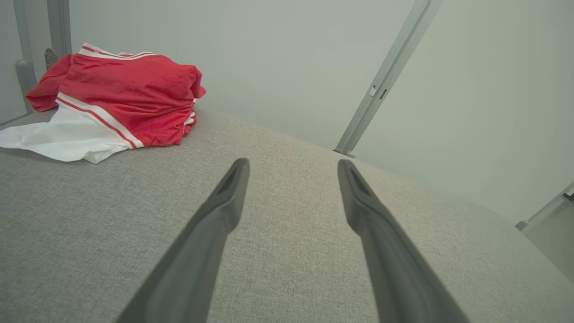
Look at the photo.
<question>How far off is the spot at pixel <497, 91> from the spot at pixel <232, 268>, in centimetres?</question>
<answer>95.7 centimetres</answer>
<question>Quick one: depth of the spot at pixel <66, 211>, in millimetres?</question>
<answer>193 millimetres</answer>
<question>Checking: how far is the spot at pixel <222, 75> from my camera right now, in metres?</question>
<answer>0.714 metres</answer>
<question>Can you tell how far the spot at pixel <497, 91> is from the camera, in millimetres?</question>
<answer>710 millimetres</answer>
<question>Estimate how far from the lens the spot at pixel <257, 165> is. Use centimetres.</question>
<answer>34.2 centimetres</answer>
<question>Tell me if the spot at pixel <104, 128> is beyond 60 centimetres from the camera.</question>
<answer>no</answer>
